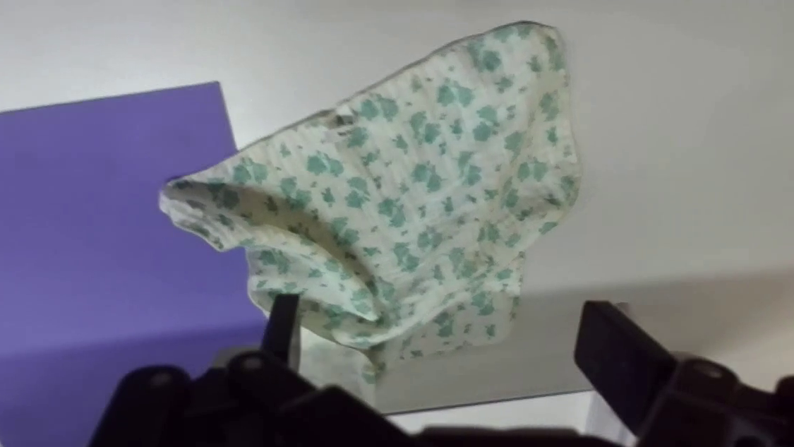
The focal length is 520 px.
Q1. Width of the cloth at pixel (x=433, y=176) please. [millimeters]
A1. 275

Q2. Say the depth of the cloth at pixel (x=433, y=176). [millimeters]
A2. 393

